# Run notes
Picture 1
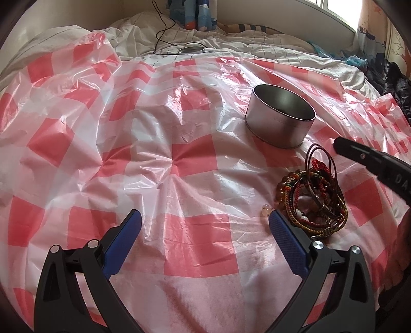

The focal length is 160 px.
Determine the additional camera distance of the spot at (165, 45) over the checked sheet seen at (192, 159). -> approximately 341 mm
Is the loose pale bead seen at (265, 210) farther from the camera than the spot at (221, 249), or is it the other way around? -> the loose pale bead seen at (265, 210)
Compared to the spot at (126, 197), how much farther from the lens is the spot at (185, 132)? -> approximately 72 mm
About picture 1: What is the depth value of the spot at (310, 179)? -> approximately 135 mm
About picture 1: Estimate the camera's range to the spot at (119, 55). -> approximately 420 mm
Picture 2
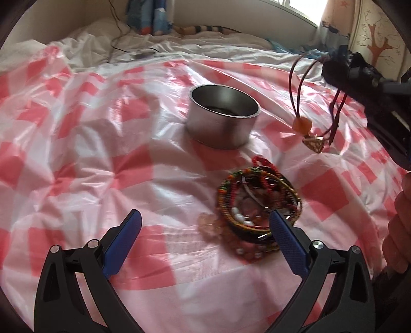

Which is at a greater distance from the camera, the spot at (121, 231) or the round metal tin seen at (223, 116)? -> the round metal tin seen at (223, 116)
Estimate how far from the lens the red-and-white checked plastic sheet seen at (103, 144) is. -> approximately 181 mm
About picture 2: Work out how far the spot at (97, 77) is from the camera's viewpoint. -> approximately 300 mm
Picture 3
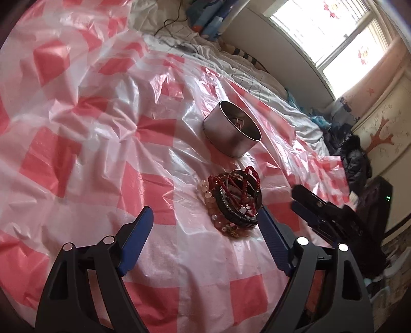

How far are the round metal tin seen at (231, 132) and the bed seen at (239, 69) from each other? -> approximately 701 mm
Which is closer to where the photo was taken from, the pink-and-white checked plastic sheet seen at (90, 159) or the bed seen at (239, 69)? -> the pink-and-white checked plastic sheet
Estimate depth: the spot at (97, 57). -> approximately 185 mm
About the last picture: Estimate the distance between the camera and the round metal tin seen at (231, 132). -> approximately 236 mm
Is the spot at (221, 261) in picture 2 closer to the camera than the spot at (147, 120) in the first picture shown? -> yes
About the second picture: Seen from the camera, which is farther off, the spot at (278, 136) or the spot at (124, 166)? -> the spot at (278, 136)
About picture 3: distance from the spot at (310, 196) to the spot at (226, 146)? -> approximately 151 mm
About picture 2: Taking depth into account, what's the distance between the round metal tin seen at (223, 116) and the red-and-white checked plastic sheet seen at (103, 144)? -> approximately 159 mm
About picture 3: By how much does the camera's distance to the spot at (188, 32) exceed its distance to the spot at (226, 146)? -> approximately 330 mm
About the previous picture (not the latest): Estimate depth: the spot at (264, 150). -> approximately 207 mm
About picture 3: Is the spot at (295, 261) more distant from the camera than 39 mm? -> yes
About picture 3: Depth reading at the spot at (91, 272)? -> approximately 73 mm
